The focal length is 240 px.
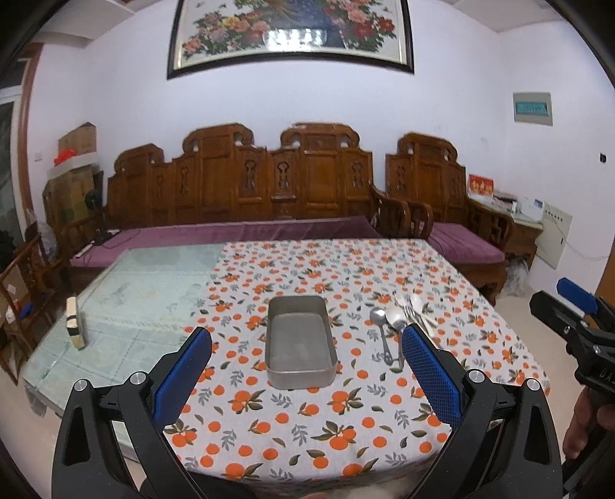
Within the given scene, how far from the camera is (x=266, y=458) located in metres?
0.248

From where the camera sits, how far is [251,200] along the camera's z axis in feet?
4.844

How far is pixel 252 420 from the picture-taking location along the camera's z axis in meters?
0.306

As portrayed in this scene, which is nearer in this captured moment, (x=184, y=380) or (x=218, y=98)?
(x=184, y=380)

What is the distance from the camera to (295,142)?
1408 mm

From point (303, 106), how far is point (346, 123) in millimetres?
309

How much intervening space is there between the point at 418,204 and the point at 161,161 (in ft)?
5.577

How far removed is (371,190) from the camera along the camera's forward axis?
1447mm

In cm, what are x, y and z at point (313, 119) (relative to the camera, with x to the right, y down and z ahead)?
(4.4, -93.9, 135.9)

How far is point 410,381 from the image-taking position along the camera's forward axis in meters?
0.365

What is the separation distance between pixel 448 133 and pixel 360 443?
6.375ft

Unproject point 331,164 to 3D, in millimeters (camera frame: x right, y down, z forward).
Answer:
(156, -628, 1446)

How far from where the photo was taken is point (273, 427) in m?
0.296

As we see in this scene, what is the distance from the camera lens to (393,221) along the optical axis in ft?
3.679

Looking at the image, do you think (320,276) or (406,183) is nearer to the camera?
(320,276)

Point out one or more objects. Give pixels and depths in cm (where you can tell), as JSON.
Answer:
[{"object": "small wrapped block", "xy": [75, 323]}, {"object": "carved wooden sofa", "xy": [246, 192], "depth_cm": 146.4}, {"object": "orange-patterned tablecloth", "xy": [308, 422], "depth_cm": 30.6}, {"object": "empty grey metal tray", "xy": [300, 342], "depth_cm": 46.5}]

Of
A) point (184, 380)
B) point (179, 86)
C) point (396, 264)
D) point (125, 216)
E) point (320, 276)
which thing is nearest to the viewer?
point (184, 380)

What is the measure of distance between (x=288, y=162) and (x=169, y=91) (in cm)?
110.7
